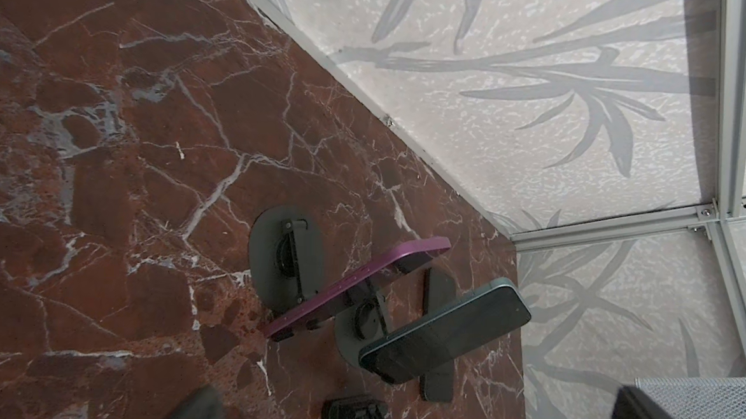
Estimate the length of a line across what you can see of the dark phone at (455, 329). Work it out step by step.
Physical size ≈ 14.6 cm
Edge pixels: (373, 372), (520, 296)
Size in pixels = √((520 − 373)² + (372 − 296)²) = 165 px
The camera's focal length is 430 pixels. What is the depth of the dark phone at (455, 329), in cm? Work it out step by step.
Depth = focal length × physical size ÷ size in pixels = 430 × 14.6 ÷ 165 = 38.0 cm
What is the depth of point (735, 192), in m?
0.674
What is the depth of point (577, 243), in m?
0.892
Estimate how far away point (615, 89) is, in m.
0.541
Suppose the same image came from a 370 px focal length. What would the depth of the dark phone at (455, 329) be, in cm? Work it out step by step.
Depth = focal length × physical size ÷ size in pixels = 370 × 14.6 ÷ 165 = 32.7 cm
